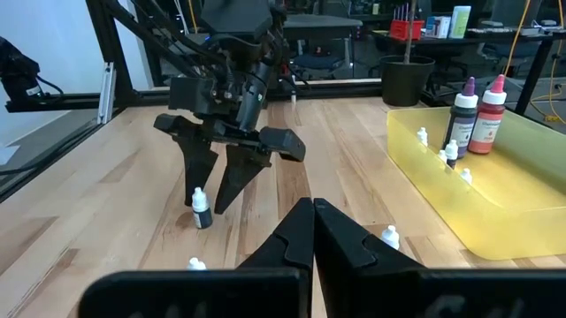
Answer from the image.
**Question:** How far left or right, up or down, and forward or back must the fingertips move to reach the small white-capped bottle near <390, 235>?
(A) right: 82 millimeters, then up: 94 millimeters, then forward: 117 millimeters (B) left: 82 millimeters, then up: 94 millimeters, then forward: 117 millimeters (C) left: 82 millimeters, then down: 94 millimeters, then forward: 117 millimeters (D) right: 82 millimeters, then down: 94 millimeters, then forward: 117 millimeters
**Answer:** D

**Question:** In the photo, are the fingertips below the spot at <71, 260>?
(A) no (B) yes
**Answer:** A

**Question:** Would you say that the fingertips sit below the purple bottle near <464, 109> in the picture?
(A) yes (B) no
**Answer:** A

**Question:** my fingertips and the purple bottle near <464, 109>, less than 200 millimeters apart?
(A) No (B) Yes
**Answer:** A

